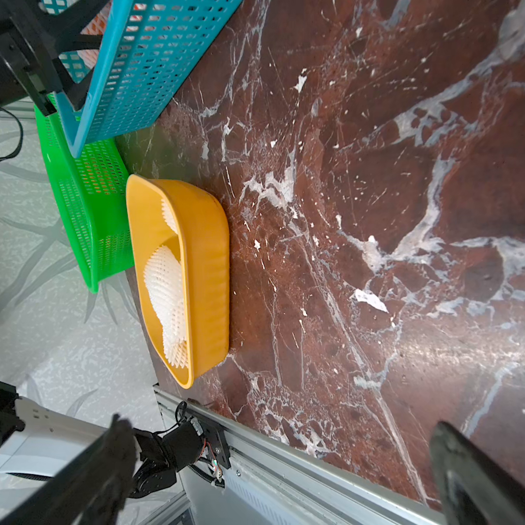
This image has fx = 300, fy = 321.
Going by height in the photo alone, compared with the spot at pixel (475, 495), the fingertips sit higher.
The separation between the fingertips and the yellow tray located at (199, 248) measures 233 mm.
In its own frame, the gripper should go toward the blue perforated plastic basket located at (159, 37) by 98 mm to the left and 133 mm up.
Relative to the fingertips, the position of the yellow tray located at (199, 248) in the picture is higher.
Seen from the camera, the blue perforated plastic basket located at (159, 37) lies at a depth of 234 mm.
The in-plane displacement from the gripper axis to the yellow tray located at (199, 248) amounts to 84 mm to the left and 35 mm down.
